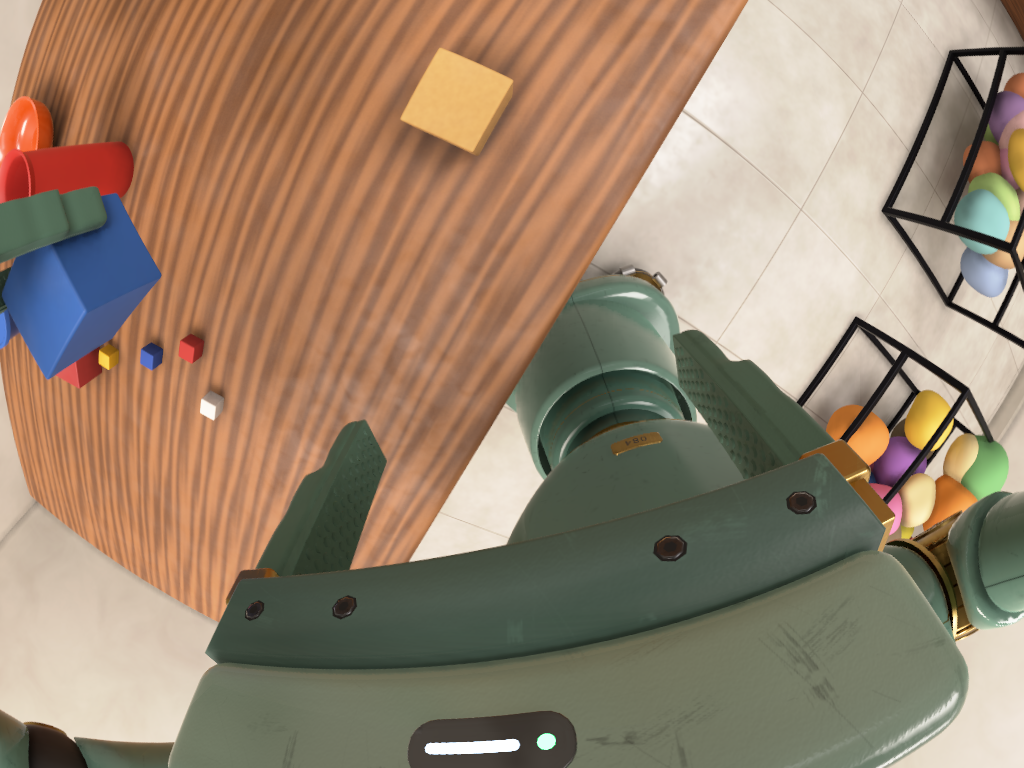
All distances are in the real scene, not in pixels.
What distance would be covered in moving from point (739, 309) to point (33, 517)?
399.5 centimetres

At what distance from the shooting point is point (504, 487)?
1.491 metres

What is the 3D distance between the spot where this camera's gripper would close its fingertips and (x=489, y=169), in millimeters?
271

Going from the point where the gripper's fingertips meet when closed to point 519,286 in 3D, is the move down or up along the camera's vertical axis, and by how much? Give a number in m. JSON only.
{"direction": "up", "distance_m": 0.094}

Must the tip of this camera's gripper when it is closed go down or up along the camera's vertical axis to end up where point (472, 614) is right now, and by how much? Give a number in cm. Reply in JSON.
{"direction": "down", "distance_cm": 2.5}

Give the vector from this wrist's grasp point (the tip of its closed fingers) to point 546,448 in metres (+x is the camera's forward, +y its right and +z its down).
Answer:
(0.618, 0.057, 0.107)

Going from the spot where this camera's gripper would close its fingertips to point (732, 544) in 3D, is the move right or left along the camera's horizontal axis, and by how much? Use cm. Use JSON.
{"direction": "right", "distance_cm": 2.6}

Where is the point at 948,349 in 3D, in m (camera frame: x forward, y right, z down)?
(1.262, 1.905, -0.151)

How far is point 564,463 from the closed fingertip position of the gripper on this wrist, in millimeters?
395

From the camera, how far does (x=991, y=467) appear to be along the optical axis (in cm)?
76.9

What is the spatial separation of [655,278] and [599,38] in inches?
31.45

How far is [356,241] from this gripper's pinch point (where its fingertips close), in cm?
29.5

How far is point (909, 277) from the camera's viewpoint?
1.134 m

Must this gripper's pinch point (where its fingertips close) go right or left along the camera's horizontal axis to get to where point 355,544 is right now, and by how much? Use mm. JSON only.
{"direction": "left", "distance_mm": 50}

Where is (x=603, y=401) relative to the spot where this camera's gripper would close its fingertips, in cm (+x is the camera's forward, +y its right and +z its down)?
(52.3, 13.8, 2.1)

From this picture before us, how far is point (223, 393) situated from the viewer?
439 millimetres

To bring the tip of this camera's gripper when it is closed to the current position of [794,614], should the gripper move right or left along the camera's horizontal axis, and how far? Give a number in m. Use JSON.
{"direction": "right", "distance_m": 0.029}

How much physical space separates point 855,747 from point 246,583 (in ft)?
0.321

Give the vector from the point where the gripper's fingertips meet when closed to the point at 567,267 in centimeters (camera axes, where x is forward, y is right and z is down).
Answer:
(23.4, 4.7, -11.1)

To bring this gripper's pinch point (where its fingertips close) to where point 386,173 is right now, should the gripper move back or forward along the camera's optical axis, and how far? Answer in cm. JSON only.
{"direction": "forward", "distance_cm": 19.2}
